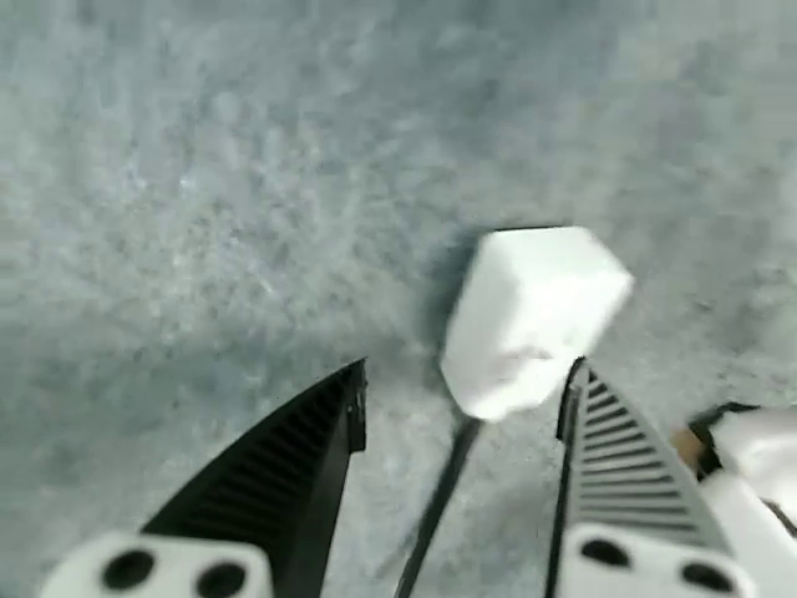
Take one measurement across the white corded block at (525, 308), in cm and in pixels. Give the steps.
Actual span: about 5.6 cm
Endpoints: (458, 404), (582, 228)
Span in pixels = sqrt((582 - 458)^2 + (404 - 228)^2) = 215 px
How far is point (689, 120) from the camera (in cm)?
13.6
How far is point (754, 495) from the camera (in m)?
0.204
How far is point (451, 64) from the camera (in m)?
0.118
